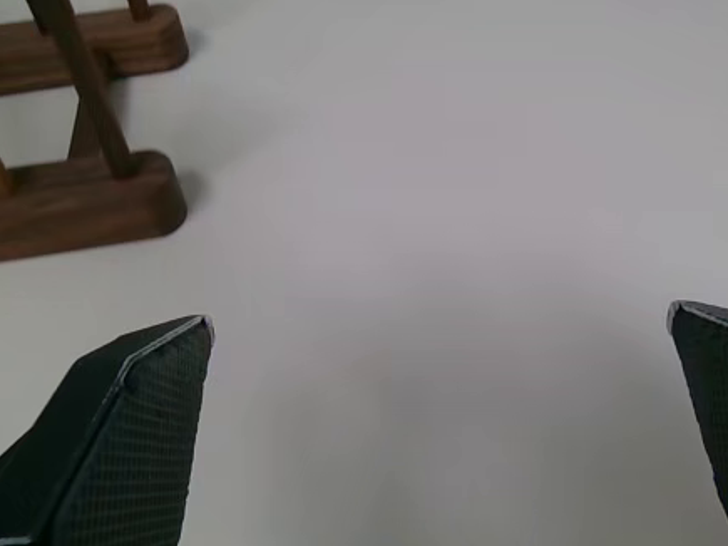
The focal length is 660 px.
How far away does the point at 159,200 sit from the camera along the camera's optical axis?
0.689 feet

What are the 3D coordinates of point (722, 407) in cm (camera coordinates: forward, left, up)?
(8.6, -4.8, -1.8)

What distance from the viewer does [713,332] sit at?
0.291ft

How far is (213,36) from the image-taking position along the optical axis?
0.307 meters

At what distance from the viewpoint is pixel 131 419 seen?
7.2cm

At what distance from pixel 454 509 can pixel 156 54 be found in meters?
0.232

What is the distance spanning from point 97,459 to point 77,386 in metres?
0.010

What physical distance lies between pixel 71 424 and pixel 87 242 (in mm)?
163

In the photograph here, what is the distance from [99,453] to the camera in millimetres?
65

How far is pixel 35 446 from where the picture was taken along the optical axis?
64mm

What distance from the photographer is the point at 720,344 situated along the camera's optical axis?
87mm

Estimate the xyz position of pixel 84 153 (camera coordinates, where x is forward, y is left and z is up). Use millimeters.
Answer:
(230, 96, 41)

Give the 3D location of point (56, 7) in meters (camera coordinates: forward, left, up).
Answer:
(0.176, 0.081, 0.070)

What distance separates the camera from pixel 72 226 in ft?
0.697

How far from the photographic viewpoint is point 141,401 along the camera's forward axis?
0.247 feet

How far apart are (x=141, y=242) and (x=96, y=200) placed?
0.062 ft
